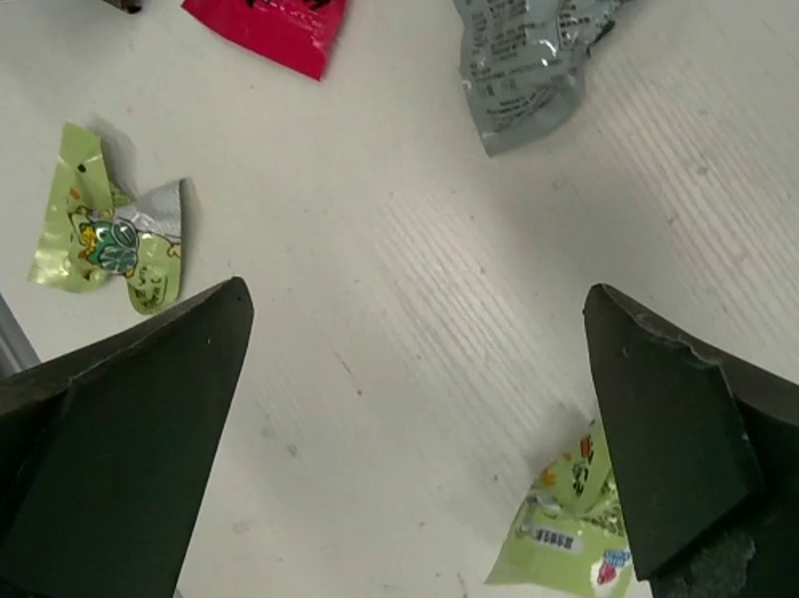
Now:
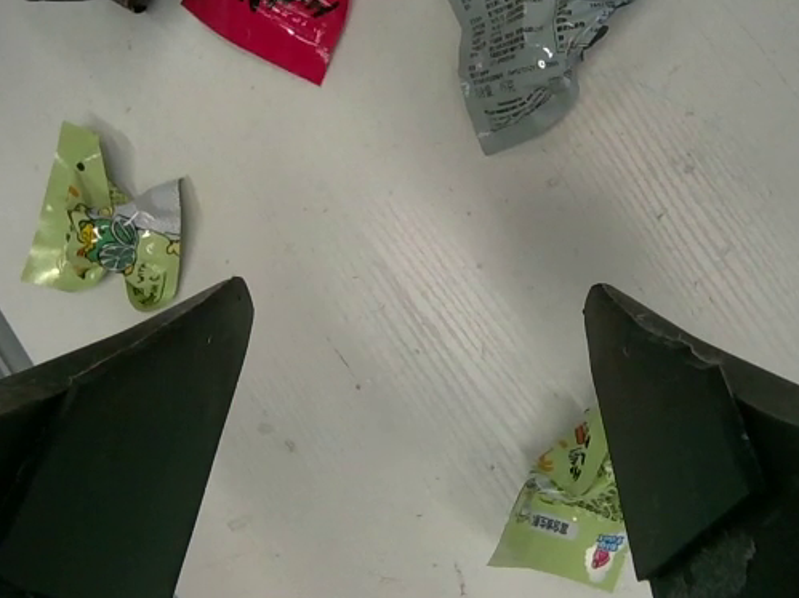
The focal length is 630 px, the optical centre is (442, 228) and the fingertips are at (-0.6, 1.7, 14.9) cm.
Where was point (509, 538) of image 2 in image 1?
[509, 554]
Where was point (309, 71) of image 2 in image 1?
[309, 67]
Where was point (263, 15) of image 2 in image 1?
[261, 10]
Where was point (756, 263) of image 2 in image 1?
[773, 270]
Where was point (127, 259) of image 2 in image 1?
[128, 262]
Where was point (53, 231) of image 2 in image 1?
[58, 232]
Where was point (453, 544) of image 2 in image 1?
[456, 554]
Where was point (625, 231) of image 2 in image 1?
[634, 235]
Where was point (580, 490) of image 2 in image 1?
[584, 507]
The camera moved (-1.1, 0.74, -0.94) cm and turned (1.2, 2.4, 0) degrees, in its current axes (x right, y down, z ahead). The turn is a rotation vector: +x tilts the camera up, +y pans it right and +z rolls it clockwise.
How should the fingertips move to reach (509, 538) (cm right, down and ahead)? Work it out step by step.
In image 1: (509, 554)
Lens distortion: small
Corrected for the turn = (509, 554) rotated by (-1.2, -2.4, 0) degrees = (483, 570)
Shift in y = 570 − 538 = 32 px
Pixels from centre = 570 − 228 = 342 px
Depth = (focal length × move down − pixels from centre × move ahead) / shift = (630 × 0.74 − 342 × (-0.94)) / 32 = (466.2 − (-321.48)) / 32 = 787.68 / 32 = 24.6 cm
Right of the camera = (x − centre x) × depth / focal length = (509 − 442) × 24.6 / 630 = 2.6 cm
Down from the camera = (y − centre y) × depth / focal length = (538 − 228) × 24.6 / 630 = 12.1 cm
From the fingertips = (right, down, depth) − fingertips = (2.6, 12.1, 24.6) − (-0.6, 1.7, 14.9) = (3.2, 10.4, 9.7) cm
Between the fingers? no
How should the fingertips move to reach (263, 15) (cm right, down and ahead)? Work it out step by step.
In image 1: (261, 10)
Lens distortion: small
Corrected for the turn = (261, 10) rotated by (-1.2, -2.4, 0) degrees = (233, 22)
Shift in x = 233 − 263 = -30 px
Pixels from centre = 233 − 442 = -209 px
Depth = (focal length × move right − pixels from centre × move ahead) / shift = (630 × (-1.1) − (-209) × (-0.94)) / (-30) = (-693 − 196.46) / (-30) = -889.46 / (-30) = 29.6 cm
Right of the camera = (x − centre x) × depth / focal length = (263 − 442) × 29.6 / 630 = -8.4 cm
Down from the camera = (y − centre y) × depth / focal length = (15 − 228) × 29.6 / 630 = -10.0 cm
From the fingertips = (right, down, depth) − fingertips = (-8.4, -10.0, 29.6) − (-0.6, 1.7, 14.9) = (-7.8, -11.7, 14.7) cm
Between the fingers? no
